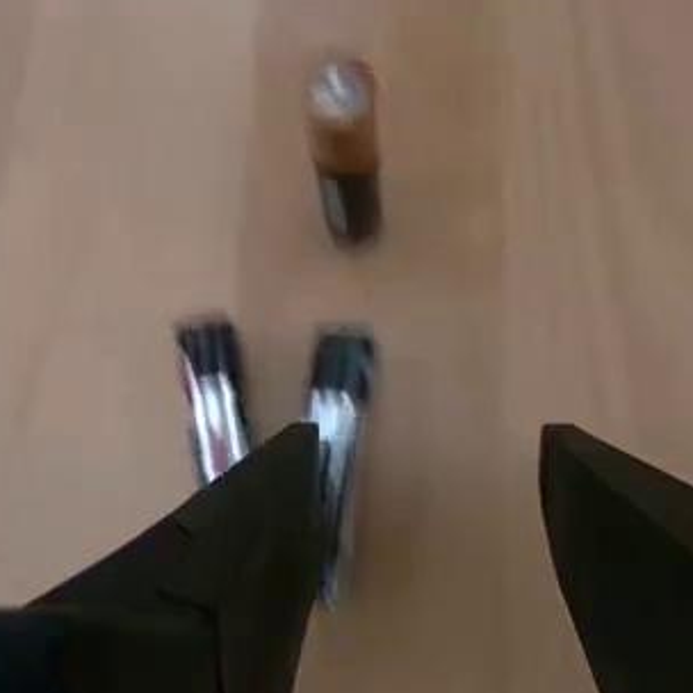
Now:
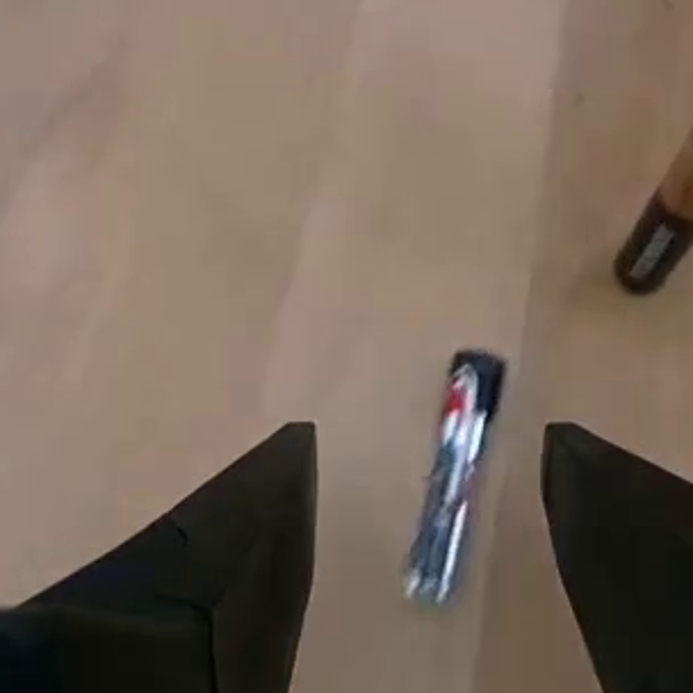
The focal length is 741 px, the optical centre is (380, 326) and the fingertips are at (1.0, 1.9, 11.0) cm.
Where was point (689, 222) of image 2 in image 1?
[354, 174]
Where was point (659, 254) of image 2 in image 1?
[342, 206]
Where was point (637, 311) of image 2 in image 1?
[355, 255]
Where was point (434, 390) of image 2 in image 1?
[168, 367]
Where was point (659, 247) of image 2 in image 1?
[337, 201]
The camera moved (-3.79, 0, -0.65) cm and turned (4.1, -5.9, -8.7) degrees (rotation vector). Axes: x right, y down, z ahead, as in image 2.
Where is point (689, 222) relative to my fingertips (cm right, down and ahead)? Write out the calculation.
Same point in image 1: (354, 174)
Lens distortion: small
With the camera's turn undone = (354, 174) rotated by (-4.1, 5.9, 8.7) degrees = (449, 232)
Parallax in x = 449 - 689 = -240 px
Pixels from centre = 449 - 380 = 69 px
Depth = (focal length × move right - pixels from centre × move ahead) / parallax = (741 × (-3.79) - 69 × (-0.65)) / (-240) = (-2808.39 - (-44.85)) / (-240) = -2763.54 / (-240) = 11.5 cm
Right of the camera = (x - centre x) × depth / focal length = (689 - 380) × 11.5 / 741 = 4.8 cm
Down from the camera = (y - centre y) × depth / focal length = (222 - 326) × 11.5 / 741 = -1.6 cm
From the fingertips = (right, down, depth) - fingertips = (4.8, -1.6, 11.5) - (1.0, 1.9, 11.0) = (3.8, -3.5, 0.5) cm
Is that point where the fingertips would close? no
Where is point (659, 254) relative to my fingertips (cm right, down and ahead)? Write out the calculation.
Same point in image 1: (342, 206)
Lens distortion: small
With the camera's turn undone = (342, 206) rotated by (-4.1, 5.9, 8.7) degrees = (433, 261)
Parallax in x = 433 - 659 = -226 px
Pixels from centre = 433 - 380 = 53 px
Depth = (focal length × move right - pixels from centre × move ahead) / parallax = (741 × (-3.79) - 53 × (-0.65)) / (-226) = (-2808.39 - (-34.45)) / (-226) = -2773.94 / (-226) = 12.3 cm
Right of the camera = (x - centre x) × depth / focal length = (659 - 380) × 12.3 / 741 = 4.6 cm
Down from the camera = (y - centre y) × depth / focal length = (254 - 326) × 12.3 / 741 = -1.2 cm
From the fingertips = (right, down, depth) - fingertips = (4.6, -1.2, 12.3) - (1.0, 1.9, 11.0) = (3.6, -3.1, 1.3) cm
Is that point where the fingertips would close? no
